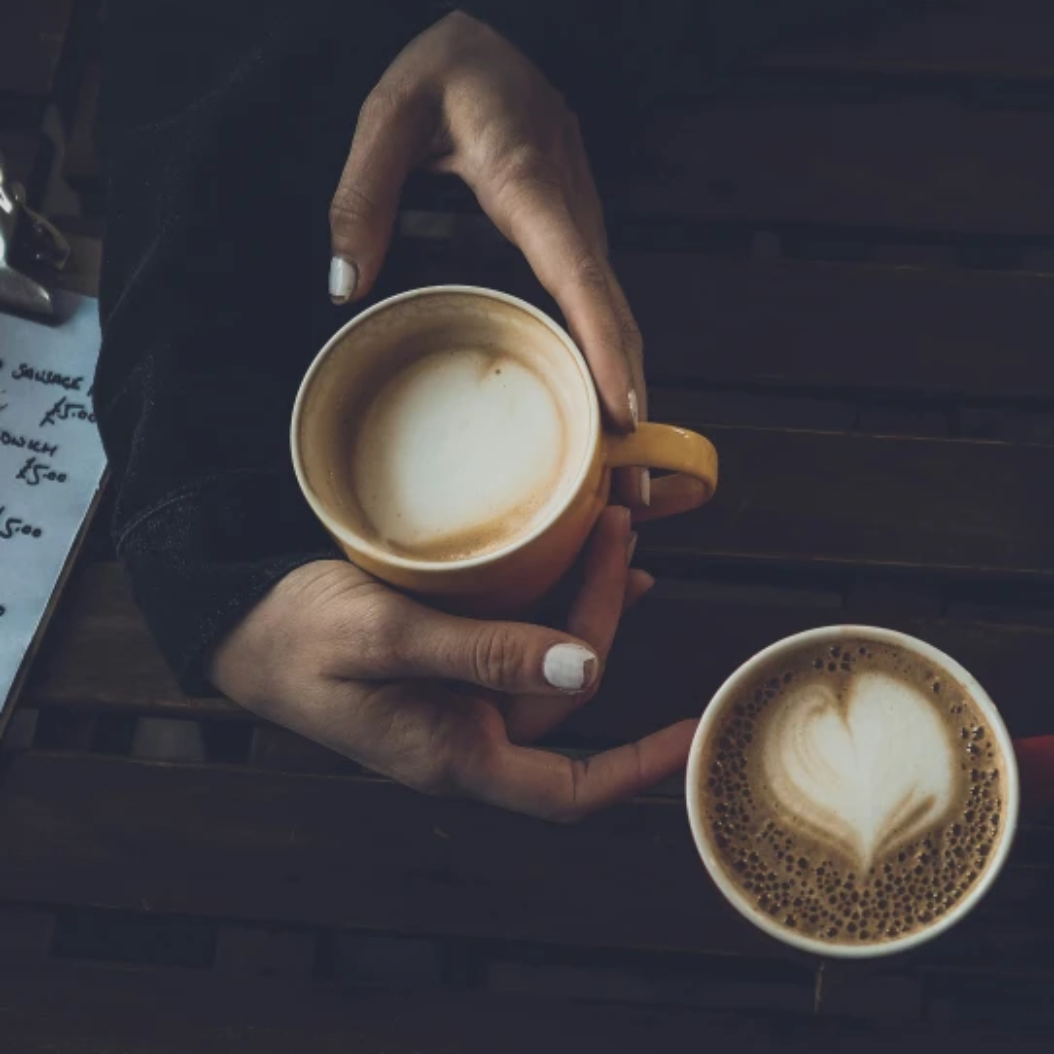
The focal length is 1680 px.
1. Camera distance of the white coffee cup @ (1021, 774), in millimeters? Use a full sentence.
The distance from the camera to the white coffee cup @ (1021, 774) is 477 mm.
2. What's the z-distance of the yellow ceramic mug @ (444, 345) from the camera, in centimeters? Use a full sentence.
The yellow ceramic mug @ (444, 345) is at a depth of 49.2 cm.
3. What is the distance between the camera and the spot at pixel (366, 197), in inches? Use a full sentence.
Measured from the camera, the spot at pixel (366, 197) is 21.1 in away.
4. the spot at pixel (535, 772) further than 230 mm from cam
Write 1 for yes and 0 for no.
1
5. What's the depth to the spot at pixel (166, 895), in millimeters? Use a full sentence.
The distance from the camera to the spot at pixel (166, 895) is 536 mm.
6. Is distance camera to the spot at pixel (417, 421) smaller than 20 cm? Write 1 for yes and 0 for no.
0
